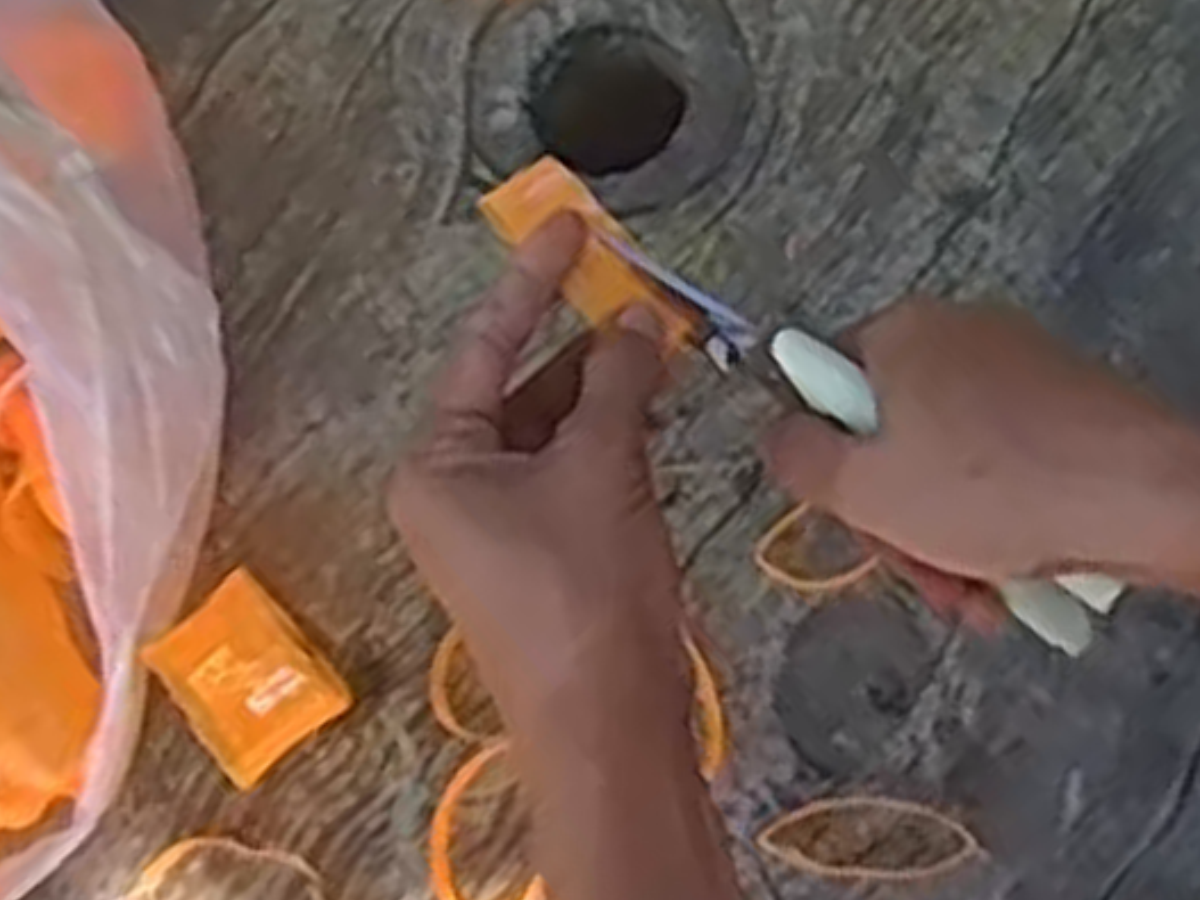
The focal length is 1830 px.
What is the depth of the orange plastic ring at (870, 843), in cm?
56.7
